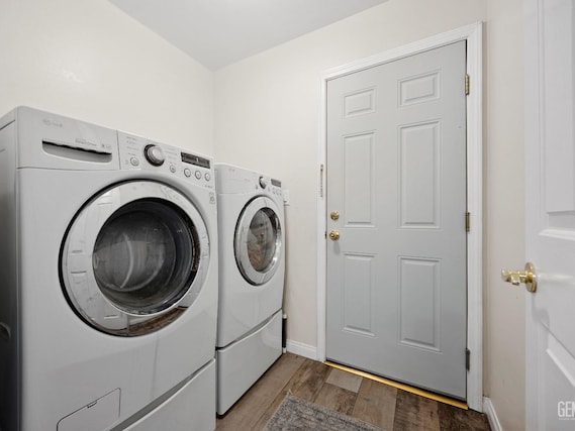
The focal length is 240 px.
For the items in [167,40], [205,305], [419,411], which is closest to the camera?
[205,305]

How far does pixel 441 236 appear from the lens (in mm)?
1380

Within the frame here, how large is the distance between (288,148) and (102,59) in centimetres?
129

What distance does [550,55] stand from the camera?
50 cm

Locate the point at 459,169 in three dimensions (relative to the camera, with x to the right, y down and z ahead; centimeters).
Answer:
(90, -25, 134)

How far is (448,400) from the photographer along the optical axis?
134 centimetres

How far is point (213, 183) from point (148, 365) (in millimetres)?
722

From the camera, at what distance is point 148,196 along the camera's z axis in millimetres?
784

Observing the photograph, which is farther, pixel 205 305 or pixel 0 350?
pixel 205 305

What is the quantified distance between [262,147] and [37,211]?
1.52m

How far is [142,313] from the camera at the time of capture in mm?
781

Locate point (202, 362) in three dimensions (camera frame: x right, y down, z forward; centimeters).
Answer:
(-37, 63, 101)

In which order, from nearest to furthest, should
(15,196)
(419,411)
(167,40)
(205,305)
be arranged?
(15,196)
(205,305)
(419,411)
(167,40)

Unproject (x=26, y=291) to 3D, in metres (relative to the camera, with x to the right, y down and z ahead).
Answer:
(-0.64, 0.18, 0.55)

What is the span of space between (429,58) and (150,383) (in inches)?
79.5

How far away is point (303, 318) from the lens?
1746 mm

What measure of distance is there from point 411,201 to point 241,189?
0.98 m

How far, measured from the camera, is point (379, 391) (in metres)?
1.40

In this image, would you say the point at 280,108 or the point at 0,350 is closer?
the point at 0,350

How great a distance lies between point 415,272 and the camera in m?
1.43

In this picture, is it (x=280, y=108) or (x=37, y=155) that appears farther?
(x=280, y=108)

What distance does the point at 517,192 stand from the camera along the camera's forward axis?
0.94 m

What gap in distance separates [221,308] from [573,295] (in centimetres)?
112
